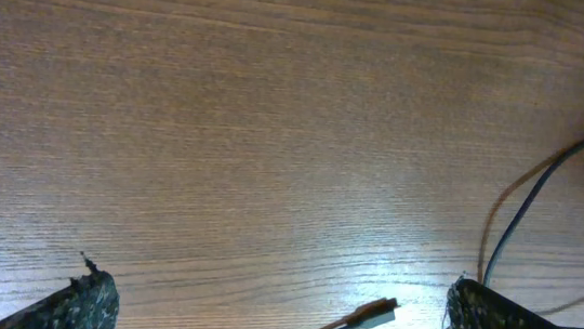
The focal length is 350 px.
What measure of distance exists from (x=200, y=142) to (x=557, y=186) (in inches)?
9.72

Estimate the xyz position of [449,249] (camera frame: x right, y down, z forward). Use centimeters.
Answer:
(11.1, 6.0, 24.6)

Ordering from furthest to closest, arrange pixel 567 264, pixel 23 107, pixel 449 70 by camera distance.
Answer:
1. pixel 567 264
2. pixel 449 70
3. pixel 23 107

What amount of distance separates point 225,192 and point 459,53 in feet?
0.524

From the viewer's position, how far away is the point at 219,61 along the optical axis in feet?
0.606

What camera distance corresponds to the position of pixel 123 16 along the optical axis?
17.2 cm

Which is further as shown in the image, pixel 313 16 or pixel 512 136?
pixel 512 136

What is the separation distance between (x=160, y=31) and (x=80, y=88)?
50mm

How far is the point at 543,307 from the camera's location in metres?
0.279

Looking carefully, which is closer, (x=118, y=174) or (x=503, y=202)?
(x=118, y=174)

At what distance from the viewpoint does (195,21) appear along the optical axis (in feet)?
0.583

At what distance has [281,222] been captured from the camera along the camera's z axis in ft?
0.712

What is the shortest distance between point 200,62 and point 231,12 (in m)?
0.030

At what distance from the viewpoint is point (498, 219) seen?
0.807 ft

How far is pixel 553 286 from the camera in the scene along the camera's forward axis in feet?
0.898

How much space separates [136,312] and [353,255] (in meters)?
0.142

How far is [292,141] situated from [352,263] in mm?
94

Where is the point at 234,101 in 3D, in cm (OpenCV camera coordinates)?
(-3.2, -3.4, 19.2)

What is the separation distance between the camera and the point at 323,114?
203mm

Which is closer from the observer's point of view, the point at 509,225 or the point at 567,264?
the point at 509,225

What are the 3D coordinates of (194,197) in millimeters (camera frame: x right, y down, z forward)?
(-57, 19, 203)

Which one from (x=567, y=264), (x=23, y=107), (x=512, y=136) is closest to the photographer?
(x=23, y=107)

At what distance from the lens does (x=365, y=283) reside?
240 mm
